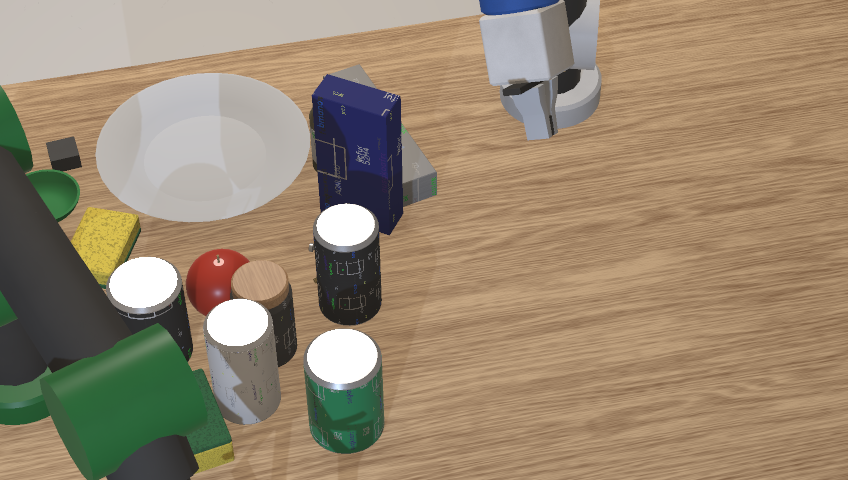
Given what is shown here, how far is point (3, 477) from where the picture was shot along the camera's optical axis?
5.303 feet

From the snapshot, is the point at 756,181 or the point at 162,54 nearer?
the point at 756,181

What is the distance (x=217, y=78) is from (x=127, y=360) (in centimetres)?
75.0

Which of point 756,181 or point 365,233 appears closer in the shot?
point 365,233

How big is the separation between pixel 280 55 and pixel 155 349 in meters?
0.811

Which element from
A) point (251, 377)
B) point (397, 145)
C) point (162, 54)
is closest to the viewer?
point (251, 377)

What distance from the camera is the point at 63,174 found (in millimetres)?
1862

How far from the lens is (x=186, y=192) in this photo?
186.9cm

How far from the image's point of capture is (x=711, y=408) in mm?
1667

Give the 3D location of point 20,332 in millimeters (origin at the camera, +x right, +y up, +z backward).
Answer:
(-385, -88, -1598)

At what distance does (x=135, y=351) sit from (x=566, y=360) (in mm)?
565

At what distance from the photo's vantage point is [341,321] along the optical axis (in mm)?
1733

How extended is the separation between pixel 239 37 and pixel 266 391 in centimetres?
157.6

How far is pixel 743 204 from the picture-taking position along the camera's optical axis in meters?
1.856

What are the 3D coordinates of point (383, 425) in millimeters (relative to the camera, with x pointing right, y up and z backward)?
(-40, -182, -1643)

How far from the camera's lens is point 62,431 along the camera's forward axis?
1303mm

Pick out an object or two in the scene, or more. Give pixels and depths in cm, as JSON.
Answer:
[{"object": "block", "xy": [64, 154], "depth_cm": 188.9}, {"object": "can", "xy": [344, 390], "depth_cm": 155.3}]

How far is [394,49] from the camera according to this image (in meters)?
2.036
